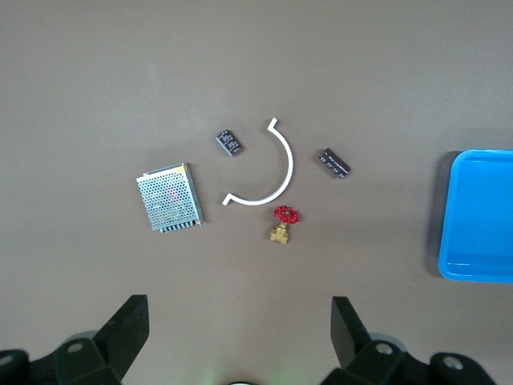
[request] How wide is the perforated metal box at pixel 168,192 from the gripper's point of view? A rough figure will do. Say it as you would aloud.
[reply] eleven centimetres
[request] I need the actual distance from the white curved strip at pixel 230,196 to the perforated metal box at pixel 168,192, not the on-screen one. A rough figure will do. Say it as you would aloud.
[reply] twelve centimetres
